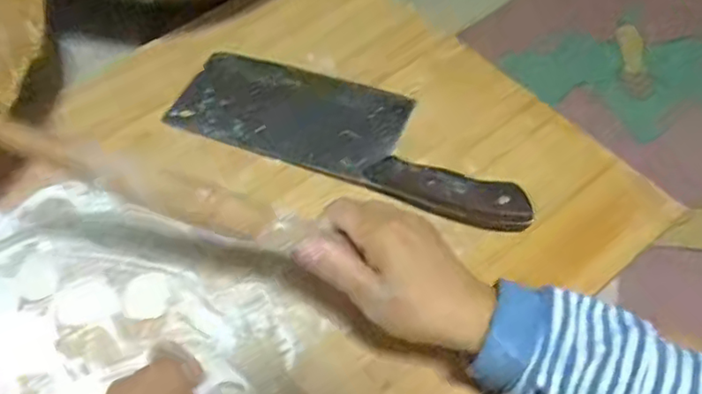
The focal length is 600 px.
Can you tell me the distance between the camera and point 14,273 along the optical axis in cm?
46.1

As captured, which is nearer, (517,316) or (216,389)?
(517,316)

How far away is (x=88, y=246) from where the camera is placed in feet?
1.543

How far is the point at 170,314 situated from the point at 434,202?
0.692 feet

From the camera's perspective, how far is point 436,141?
0.533 m

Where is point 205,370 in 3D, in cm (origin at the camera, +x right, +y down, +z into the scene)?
(-10.0, 11.9, 41.1)

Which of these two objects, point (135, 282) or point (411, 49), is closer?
point (135, 282)

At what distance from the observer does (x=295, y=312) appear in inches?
17.01

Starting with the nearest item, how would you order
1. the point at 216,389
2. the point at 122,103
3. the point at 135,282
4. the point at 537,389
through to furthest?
the point at 537,389, the point at 216,389, the point at 135,282, the point at 122,103

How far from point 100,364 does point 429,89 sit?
347 millimetres

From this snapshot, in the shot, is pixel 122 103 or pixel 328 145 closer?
pixel 328 145

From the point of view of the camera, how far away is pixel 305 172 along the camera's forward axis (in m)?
0.492

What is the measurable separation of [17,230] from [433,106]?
36.1 cm

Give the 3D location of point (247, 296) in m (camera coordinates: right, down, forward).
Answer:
(-0.076, 0.073, 0.442)

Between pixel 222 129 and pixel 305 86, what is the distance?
82 millimetres

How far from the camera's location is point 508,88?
50.5cm

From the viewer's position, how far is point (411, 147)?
1.784 feet

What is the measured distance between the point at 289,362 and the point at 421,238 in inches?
5.31

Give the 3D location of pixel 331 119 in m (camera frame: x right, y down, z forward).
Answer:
(-0.017, -0.066, 0.521)

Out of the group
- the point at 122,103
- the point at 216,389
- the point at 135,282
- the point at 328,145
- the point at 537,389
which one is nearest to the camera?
the point at 537,389

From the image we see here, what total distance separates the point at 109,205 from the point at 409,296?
0.268 meters

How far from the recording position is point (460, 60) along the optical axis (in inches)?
20.84

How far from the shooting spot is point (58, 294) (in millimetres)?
449
